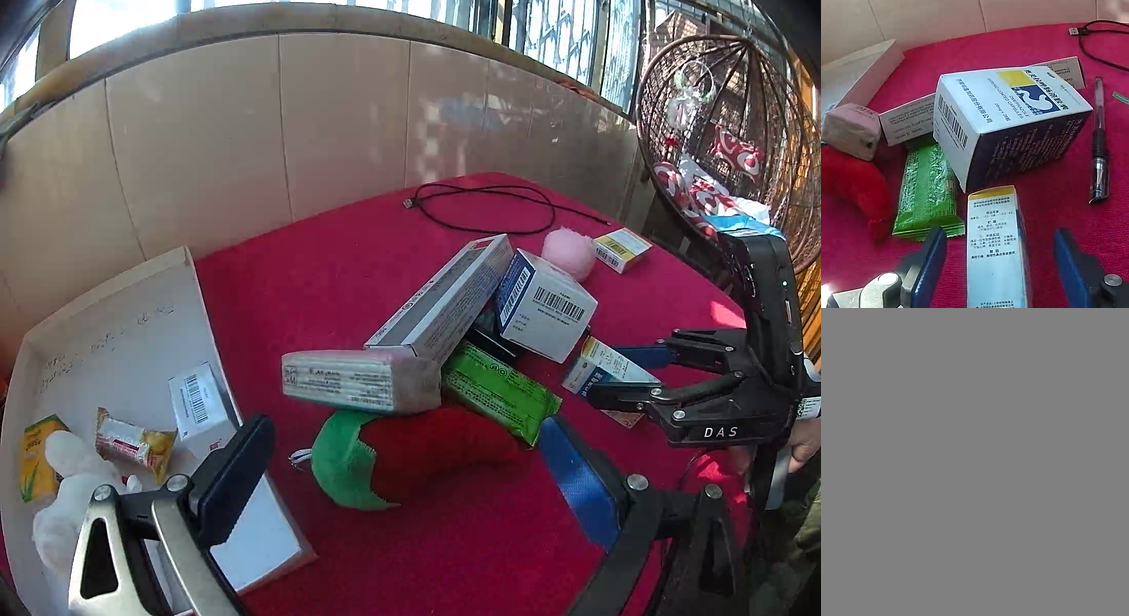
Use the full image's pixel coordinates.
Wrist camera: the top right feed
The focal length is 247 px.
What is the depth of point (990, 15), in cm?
36.1
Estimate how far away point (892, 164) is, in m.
0.210
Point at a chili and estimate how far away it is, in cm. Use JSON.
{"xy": [854, 180], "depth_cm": 16.7}
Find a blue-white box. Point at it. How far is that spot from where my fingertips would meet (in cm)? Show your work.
Where the fingertips would meet: pixel (1001, 241), depth ≈ 12.9 cm
Blue-white box: pixel (1010, 121), depth ≈ 11.5 cm
Forward = object depth - fingertip depth = 11.5 - 12.9 = -1.4 cm
Right of the fingertips ≈ 0.4 cm
Down from the fingertips ≈ -6.2 cm
Straight-line distance = √(forward² + right² + down²) = √((-1.4)² + 0.4² + (-6.2)²) = 6.4 cm
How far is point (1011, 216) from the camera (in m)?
0.114
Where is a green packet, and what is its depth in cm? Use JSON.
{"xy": [928, 188], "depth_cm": 17.0}
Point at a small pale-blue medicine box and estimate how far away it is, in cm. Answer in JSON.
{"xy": [997, 260], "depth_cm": 10.2}
